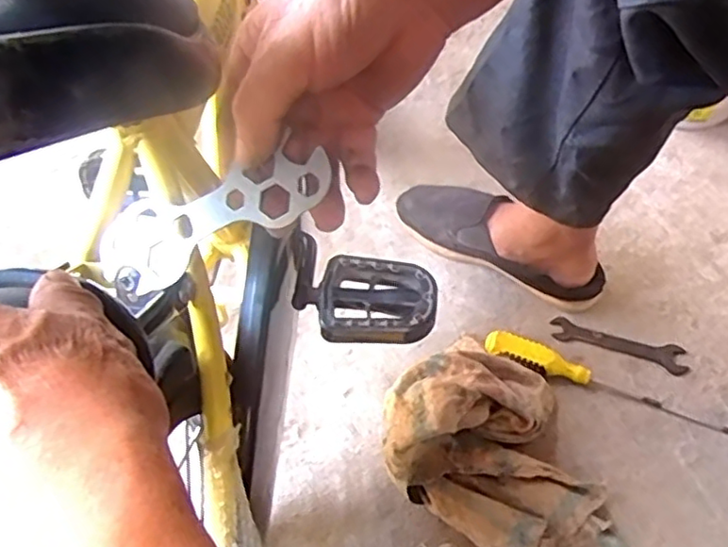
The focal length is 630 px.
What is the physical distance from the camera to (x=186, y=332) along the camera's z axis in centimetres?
35.3

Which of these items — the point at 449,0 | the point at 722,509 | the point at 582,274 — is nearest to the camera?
the point at 449,0

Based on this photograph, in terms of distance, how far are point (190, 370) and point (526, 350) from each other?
1.360 feet

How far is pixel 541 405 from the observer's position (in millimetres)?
624

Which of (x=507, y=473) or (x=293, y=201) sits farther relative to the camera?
(x=507, y=473)

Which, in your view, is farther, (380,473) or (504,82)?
(380,473)

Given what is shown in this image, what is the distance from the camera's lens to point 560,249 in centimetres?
65.2

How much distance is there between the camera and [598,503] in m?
0.584

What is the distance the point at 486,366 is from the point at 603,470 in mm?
148

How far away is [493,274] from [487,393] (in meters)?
0.199

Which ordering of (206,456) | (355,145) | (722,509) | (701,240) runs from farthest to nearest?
(701,240), (722,509), (206,456), (355,145)

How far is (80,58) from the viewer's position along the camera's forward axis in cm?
15.8

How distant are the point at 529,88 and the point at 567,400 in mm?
323

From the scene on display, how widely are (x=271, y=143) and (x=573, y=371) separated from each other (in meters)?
0.479

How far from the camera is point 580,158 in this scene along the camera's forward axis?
0.528 m

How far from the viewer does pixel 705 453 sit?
0.621m

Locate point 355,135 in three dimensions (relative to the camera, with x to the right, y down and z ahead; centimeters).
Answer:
(-0.5, -7.0, 32.2)

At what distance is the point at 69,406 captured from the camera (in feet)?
0.479

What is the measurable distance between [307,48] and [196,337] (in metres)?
0.167

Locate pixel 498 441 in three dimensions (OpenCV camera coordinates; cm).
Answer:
(13.0, 16.3, 61.4)

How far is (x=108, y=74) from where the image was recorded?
0.544ft

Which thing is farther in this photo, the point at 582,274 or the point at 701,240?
the point at 701,240

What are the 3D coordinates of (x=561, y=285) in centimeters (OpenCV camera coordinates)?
(21.4, 1.3, 68.8)
